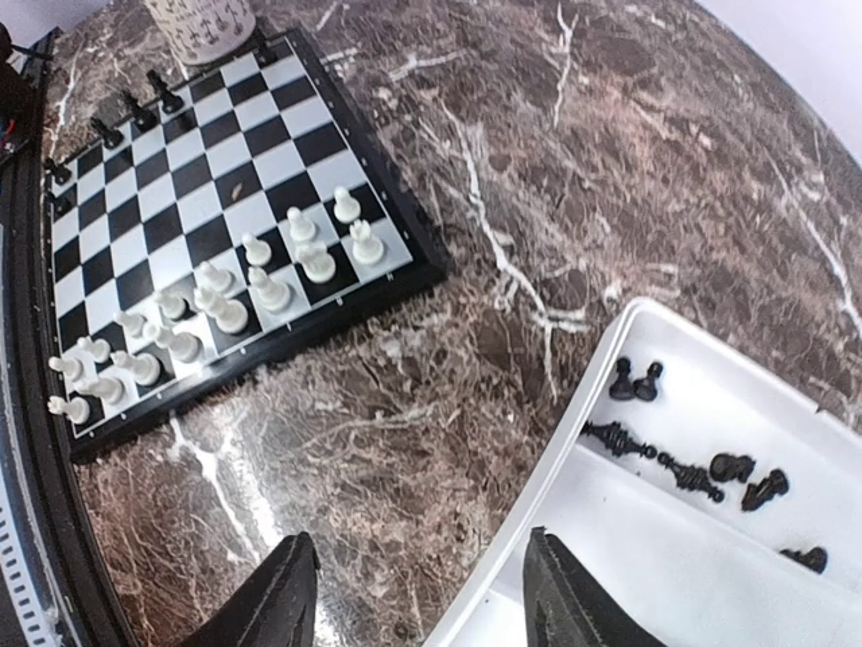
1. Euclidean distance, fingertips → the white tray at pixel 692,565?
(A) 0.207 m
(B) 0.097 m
(A) 0.207 m
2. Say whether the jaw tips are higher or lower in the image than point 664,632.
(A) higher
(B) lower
(A) higher
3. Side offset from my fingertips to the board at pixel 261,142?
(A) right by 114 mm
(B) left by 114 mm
(B) left by 114 mm
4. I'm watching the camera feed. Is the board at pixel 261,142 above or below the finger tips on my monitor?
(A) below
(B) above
(B) above
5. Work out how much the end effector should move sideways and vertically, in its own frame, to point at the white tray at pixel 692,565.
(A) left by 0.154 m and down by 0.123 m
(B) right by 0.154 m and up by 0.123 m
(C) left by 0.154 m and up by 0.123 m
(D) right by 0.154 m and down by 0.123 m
(D) right by 0.154 m and down by 0.123 m
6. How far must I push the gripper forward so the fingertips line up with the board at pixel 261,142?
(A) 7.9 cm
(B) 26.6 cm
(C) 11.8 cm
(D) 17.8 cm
(B) 26.6 cm
